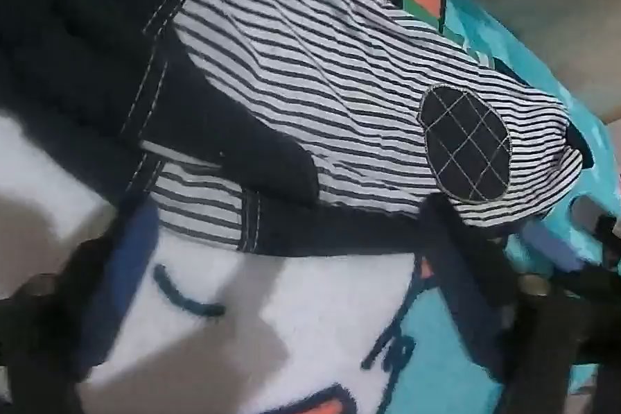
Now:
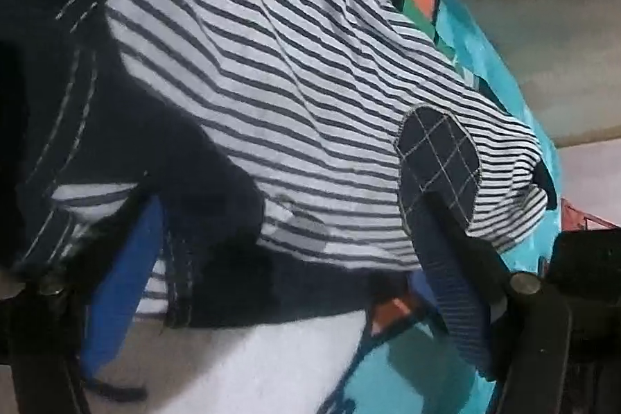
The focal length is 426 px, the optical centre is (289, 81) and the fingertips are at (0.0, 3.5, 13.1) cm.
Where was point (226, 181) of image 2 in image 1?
[277, 143]
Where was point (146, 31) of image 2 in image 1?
[203, 37]
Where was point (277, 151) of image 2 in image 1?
[314, 121]
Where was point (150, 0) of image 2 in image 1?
[202, 15]
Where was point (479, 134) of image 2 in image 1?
[502, 107]
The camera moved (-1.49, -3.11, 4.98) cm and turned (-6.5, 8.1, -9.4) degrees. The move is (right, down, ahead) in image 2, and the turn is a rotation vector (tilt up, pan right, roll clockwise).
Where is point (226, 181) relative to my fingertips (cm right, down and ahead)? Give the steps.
In image 1: (277, 143)
Lens distortion: small
Without the rotation = (277, 143) rotated by (6.5, -8.1, 9.4) degrees = (211, 87)
Shift in y = 87 - 181 = -94 px
Pixels from centre = 87 - 81 = 6 px
Depth = (focal length · move down - pixels from centre · move ahead) / shift = (426 · (-3.11) - 6 · 4.98) / (-94) = (-1324.86 - 29.88) / (-94) = -1354.74 / (-94) = 14.4 cm
Right of the camera = (x - centre x) · depth / focal length = (226 - 289) · 14.4 / 426 = -2.1 cm
Down from the camera = (y - centre y) · depth / focal length = (181 - 81) · 14.4 / 426 = 3.4 cm
From the fingertips = (right, down, depth) - fingertips = (-2.1, 3.4, 14.4) - (0.0, 3.5, 13.1) = (-2.1, -0.1, 1.3) cm
Is that point where the fingertips would close? maybe
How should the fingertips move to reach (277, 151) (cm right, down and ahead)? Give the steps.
In image 1: (314, 121)
Lens distortion: small
Without the rotation = (314, 121) rotated by (6.5, -8.1, 9.4) degrees = (251, 71)
Shift in y = 71 - 151 = -80 px
Pixels from centre = 71 - 81 = -10 px
Depth = (focal length · move down - pixels from centre · move ahead) / shift = (426 · (-3.11) - (-10) · 4.98) / (-80) = (-1324.86 - (-49.8)) / (-80) = -1275.06 / (-80) = 15.9 cm
Right of the camera = (x - centre x) · depth / focal length = (277 - 289) · 15.9 / 426 = -0.4 cm
Down from the camera = (y - centre y) · depth / focal length = (151 - 81) · 15.9 / 426 = 2.6 cm
From the fingertips = (right, down, depth) - fingertips = (-0.4, 2.6, 15.9) - (0.0, 3.5, 13.1) = (-0.4, -0.9, 2.8) cm
Is that point where the fingertips would close? no
